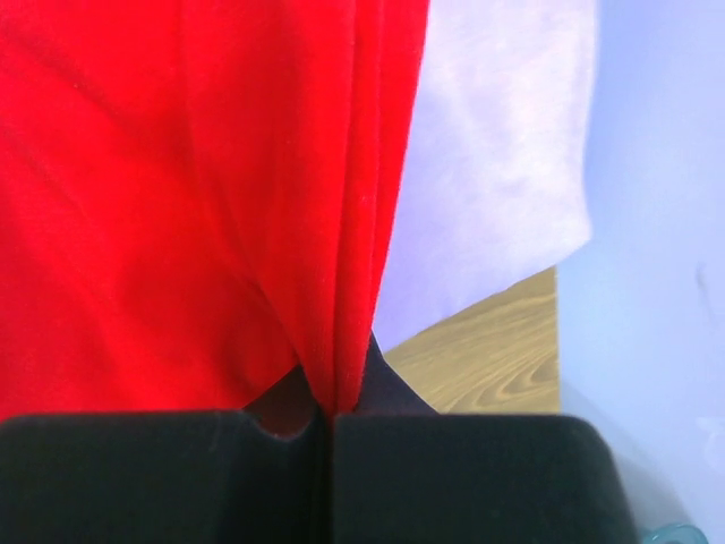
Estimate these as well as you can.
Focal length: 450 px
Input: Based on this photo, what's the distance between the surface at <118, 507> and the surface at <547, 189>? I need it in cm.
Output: About 31.1 cm.
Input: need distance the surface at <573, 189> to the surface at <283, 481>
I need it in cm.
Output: About 31.8 cm.
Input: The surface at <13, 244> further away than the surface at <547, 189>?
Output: No.
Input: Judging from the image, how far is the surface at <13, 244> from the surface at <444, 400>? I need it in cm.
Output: About 23.8 cm.
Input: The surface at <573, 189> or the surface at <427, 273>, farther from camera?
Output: The surface at <573, 189>.
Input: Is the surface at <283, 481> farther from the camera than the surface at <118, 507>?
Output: Yes.
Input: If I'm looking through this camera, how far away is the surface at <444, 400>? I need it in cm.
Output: About 28.7 cm.
